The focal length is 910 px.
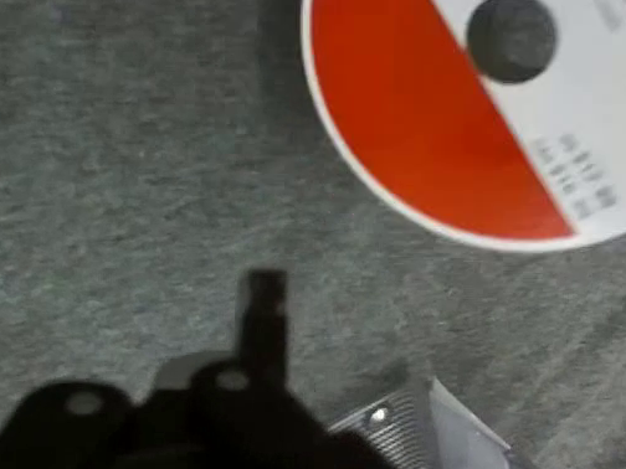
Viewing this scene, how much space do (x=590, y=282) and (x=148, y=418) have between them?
0.855ft

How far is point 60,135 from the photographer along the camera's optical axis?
21.4 centimetres

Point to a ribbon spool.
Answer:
(414, 111)

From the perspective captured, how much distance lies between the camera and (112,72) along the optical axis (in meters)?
0.213

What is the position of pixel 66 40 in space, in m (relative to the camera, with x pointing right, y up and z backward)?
(-0.055, 0.044, -0.204)

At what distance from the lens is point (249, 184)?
9.68 inches

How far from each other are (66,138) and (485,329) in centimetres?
17.5

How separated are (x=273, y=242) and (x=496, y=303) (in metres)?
0.103

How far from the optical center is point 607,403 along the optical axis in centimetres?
39.5

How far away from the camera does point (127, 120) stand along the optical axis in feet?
0.725

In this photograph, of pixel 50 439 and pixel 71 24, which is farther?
pixel 71 24

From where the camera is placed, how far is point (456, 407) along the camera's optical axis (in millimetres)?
310

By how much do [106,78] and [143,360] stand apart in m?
0.085

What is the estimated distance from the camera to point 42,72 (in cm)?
20.5

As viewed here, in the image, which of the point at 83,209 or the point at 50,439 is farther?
the point at 83,209

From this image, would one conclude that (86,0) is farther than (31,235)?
No

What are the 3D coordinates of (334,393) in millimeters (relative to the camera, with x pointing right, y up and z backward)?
(7, -53, -305)

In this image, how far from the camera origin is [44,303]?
235mm
